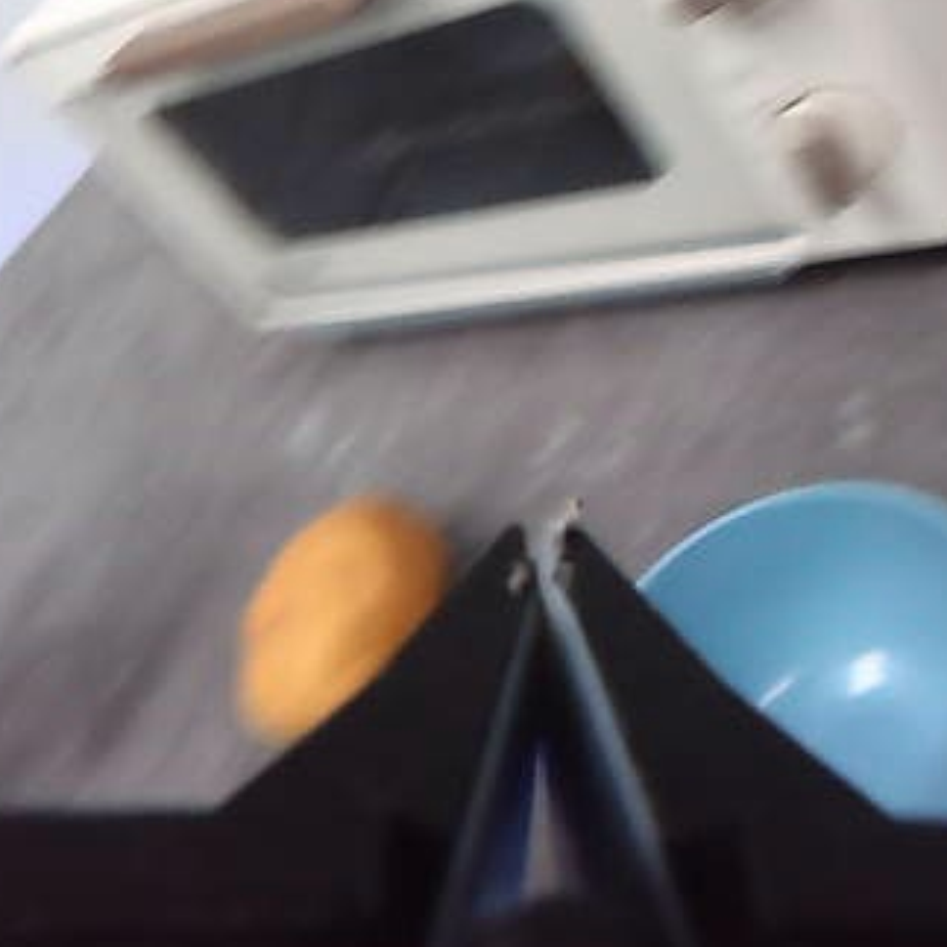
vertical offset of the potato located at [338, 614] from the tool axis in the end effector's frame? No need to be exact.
Down by 0.18 m.
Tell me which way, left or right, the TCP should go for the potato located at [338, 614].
Left.
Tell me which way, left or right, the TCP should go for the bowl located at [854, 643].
Right.
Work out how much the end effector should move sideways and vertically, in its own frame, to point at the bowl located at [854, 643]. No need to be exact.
Right by 0.09 m / down by 0.15 m.
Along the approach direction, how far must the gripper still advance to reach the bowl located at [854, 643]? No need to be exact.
About 0.19 m.
